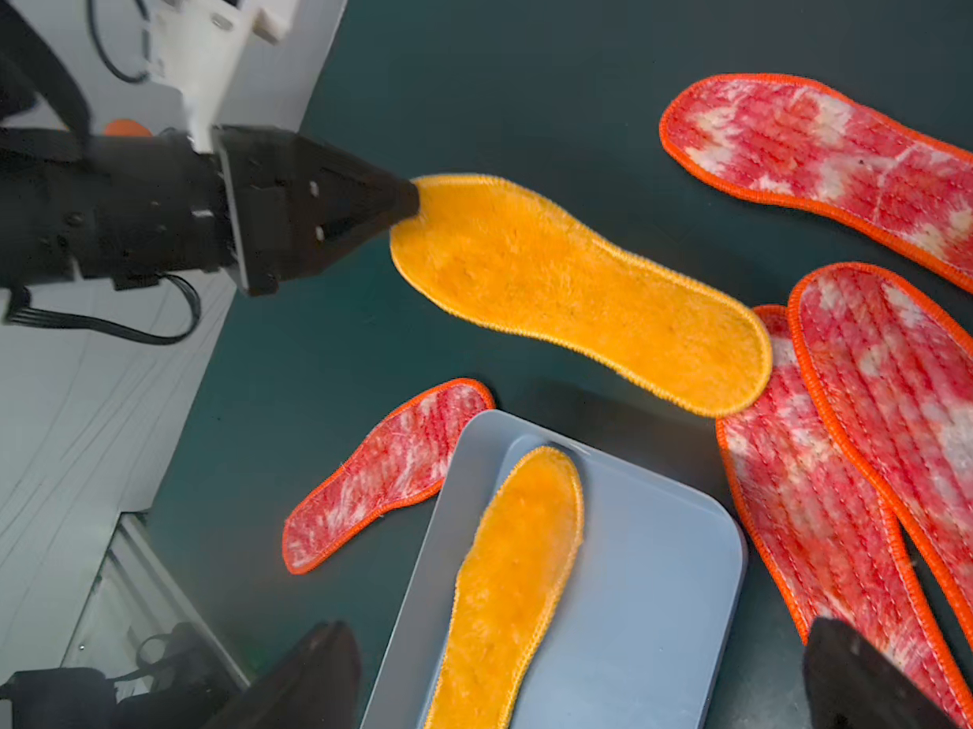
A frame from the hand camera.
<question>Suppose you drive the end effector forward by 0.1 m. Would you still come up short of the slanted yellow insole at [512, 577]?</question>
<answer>Yes.</answer>
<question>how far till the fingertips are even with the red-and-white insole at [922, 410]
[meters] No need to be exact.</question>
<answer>0.15 m forward.</answer>
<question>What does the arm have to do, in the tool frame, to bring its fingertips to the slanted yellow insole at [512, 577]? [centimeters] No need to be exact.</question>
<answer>Go 4 cm to the left, 17 cm down and 17 cm forward.</answer>
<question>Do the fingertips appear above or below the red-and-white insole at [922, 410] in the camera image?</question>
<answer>The fingertips appear below the red-and-white insole at [922, 410] in the camera image.</answer>
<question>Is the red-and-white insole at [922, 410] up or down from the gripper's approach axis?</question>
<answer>In the tool frame, the vertical direction toward the red-and-white insole at [922, 410] is down.</answer>
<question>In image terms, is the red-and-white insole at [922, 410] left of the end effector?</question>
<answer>No.</answer>
